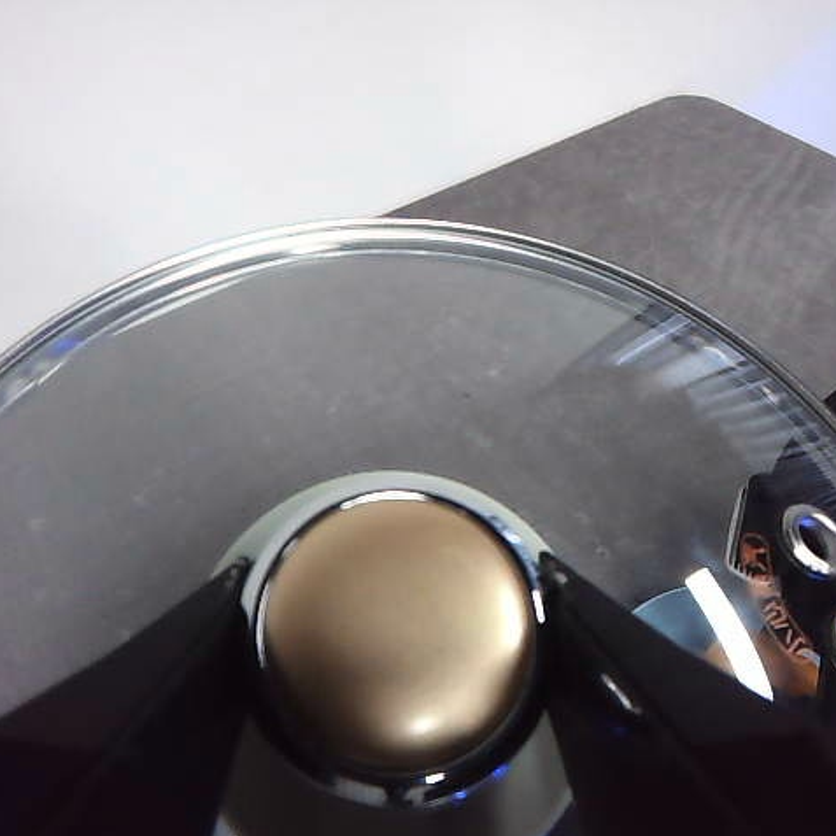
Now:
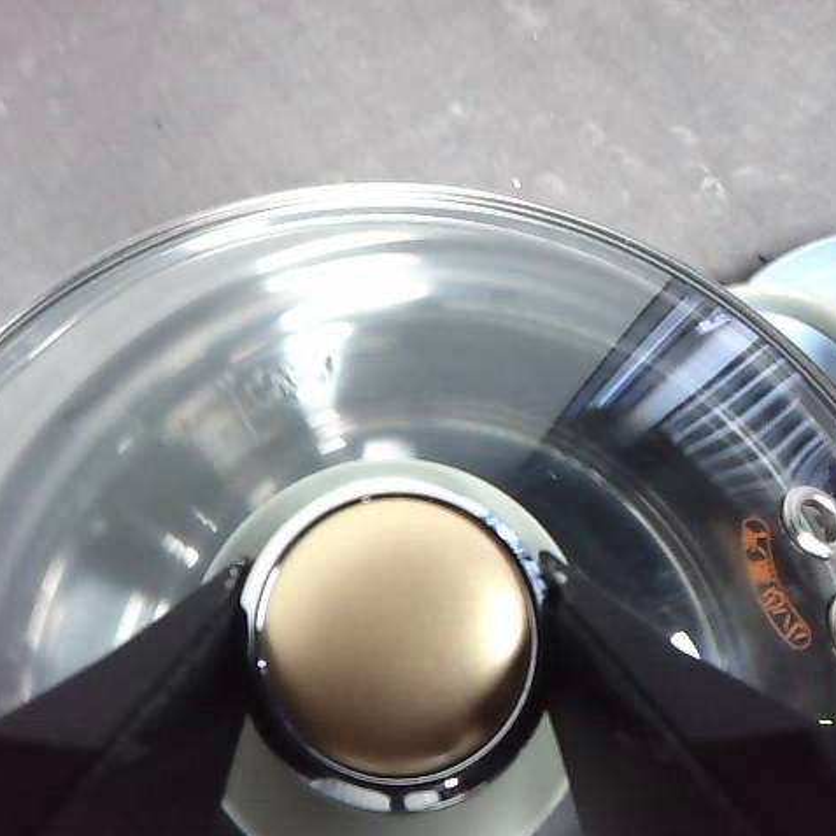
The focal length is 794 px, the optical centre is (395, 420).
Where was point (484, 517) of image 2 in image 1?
moved
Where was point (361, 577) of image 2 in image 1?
moved
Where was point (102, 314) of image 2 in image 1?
hidden
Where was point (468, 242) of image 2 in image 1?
hidden
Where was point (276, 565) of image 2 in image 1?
moved
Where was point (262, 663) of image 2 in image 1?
moved
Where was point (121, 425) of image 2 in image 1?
hidden
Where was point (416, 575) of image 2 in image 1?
moved
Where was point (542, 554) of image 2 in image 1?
on the gripper
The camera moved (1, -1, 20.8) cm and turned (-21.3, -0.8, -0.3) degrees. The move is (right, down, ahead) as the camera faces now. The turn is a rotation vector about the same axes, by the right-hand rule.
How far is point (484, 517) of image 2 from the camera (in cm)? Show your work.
Match in image 1: it moved, so can't triangulate
Estimated depth: about 11.1 cm
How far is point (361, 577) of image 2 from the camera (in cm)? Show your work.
Match in image 1: it moved, so can't triangulate
Estimated depth: about 10.8 cm
